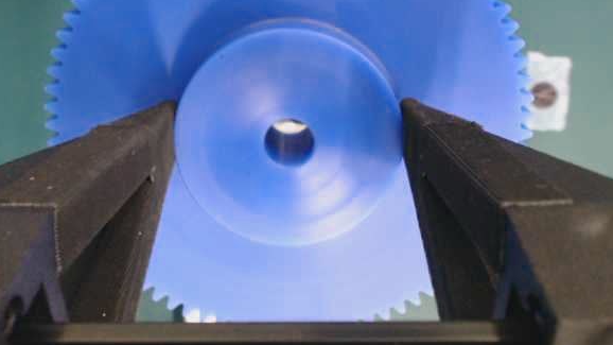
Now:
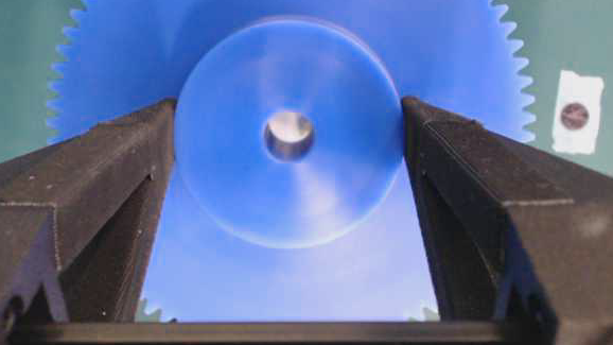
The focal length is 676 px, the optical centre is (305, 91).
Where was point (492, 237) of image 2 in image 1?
on the gripper
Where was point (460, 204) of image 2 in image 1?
on the gripper
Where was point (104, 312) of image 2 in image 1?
on the gripper
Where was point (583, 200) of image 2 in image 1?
on the gripper
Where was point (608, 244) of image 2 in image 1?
on the gripper
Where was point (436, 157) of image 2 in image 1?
on the gripper
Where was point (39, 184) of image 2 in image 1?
on the gripper
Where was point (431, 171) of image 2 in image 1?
on the gripper
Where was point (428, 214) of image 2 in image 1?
on the gripper
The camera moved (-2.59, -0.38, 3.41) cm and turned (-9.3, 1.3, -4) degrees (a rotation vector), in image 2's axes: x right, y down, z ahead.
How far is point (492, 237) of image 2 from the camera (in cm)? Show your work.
Match in image 1: it moves with the camera, so can't triangulate
Estimated depth ≈ 10.1 cm
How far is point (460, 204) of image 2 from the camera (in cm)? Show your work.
Match in image 1: it moves with the camera, so can't triangulate
Estimated depth ≈ 11.8 cm
